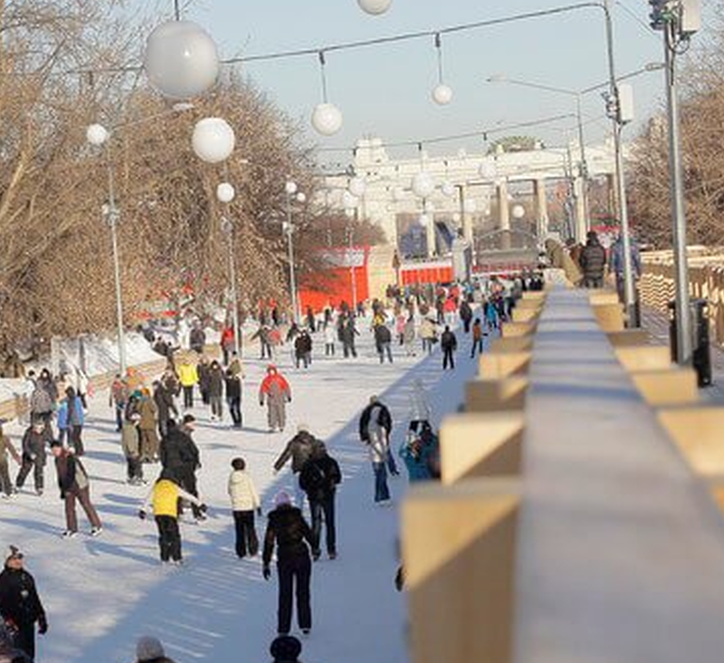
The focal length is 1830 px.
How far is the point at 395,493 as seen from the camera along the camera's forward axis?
25.0 m

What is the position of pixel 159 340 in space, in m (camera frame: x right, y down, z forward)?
(-7.05, 0.32, 63.54)

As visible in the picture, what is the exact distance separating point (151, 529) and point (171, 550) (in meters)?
3.27

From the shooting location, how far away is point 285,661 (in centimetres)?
937

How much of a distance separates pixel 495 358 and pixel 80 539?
1777cm

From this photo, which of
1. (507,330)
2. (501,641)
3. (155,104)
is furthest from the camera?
(155,104)

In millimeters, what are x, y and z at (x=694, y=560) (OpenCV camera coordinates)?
(296, 204, 1626)

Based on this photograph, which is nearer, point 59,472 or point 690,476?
point 690,476

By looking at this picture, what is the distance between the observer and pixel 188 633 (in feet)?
52.4

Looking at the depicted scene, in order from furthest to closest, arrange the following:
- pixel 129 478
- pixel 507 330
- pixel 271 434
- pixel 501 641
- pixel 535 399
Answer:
pixel 271 434
pixel 129 478
pixel 507 330
pixel 535 399
pixel 501 641

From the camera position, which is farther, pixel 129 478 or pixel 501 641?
pixel 129 478

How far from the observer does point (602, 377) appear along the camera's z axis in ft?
12.8

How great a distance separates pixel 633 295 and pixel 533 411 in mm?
24384

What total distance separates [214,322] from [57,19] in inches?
1207

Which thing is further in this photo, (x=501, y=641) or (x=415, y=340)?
(x=415, y=340)

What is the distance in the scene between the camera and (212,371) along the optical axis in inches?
1446

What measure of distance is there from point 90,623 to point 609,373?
13.3m

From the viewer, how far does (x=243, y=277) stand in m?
72.3

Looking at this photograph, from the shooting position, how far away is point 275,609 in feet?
55.9

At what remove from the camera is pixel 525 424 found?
9.55ft

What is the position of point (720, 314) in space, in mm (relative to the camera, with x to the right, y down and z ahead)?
(7931, -380, 40511)

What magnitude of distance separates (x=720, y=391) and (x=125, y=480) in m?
9.51

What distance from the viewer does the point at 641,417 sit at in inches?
111
